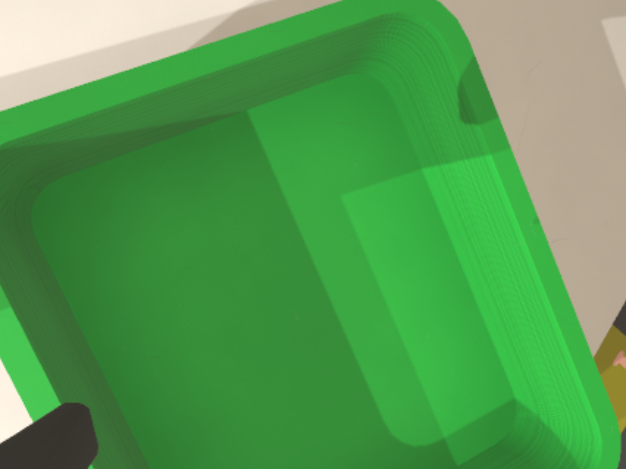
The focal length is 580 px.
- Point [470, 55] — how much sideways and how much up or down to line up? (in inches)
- 1.2in right; 1.9in up
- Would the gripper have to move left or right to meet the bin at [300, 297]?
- left
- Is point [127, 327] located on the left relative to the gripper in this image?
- yep
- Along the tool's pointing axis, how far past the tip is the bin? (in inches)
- about 5.2in
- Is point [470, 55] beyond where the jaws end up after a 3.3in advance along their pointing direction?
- yep
